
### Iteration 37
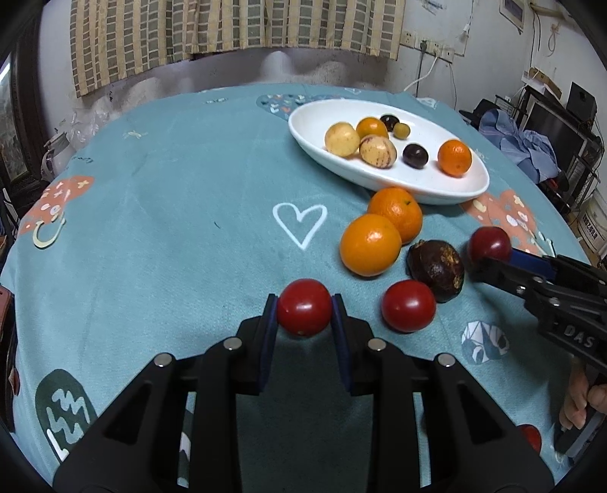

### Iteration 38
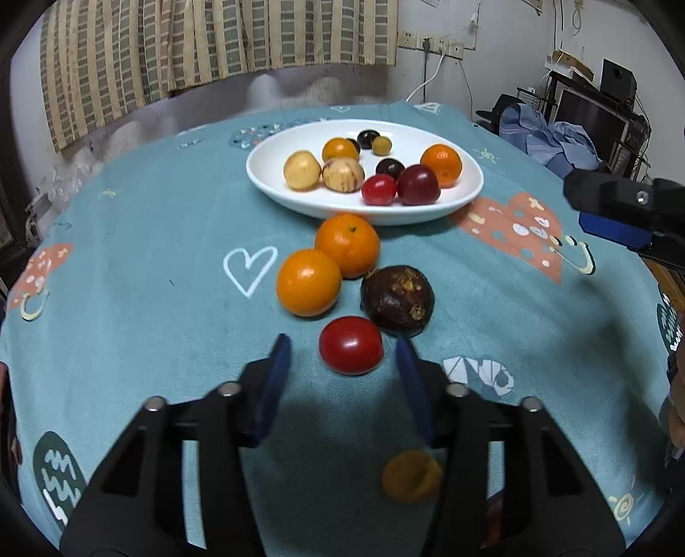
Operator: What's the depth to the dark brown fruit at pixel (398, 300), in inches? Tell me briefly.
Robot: About 5.6 in.
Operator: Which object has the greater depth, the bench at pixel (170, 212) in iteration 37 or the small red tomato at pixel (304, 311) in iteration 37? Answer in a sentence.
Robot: The bench is further away.
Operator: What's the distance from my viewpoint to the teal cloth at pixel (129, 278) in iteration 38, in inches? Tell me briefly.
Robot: 6.9 in or so.
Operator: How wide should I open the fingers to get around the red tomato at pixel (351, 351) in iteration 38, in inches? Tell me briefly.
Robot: Just about 1.3 in.
